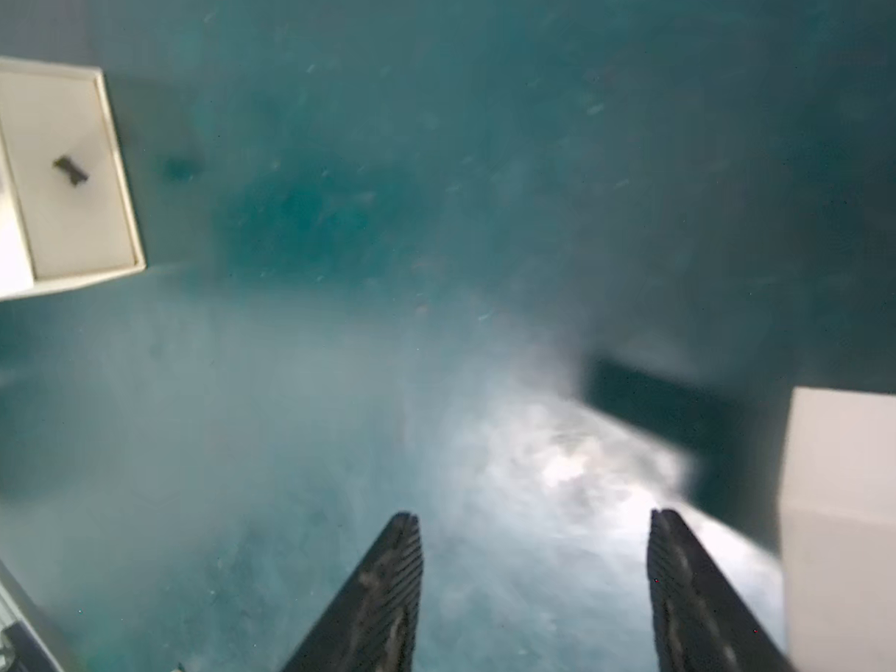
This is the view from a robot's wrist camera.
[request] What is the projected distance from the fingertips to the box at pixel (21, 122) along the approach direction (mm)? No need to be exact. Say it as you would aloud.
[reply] one hundred thirty-four millimetres
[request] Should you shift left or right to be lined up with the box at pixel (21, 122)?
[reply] left
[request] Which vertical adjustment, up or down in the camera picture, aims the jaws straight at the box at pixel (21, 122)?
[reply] up
